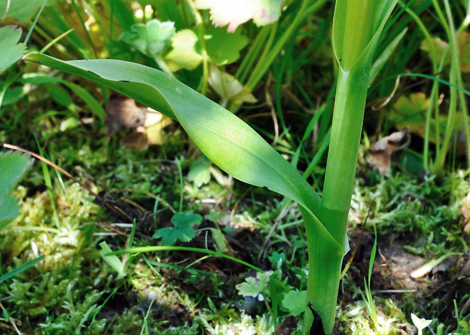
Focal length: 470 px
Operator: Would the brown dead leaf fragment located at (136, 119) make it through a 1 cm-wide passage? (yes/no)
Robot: No
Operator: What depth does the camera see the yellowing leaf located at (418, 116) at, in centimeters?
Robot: Roughly 25.4 cm.
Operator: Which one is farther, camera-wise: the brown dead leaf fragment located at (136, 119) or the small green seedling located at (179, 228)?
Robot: The brown dead leaf fragment is further away.
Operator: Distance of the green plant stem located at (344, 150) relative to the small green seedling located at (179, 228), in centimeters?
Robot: My estimate is 8.2 cm.
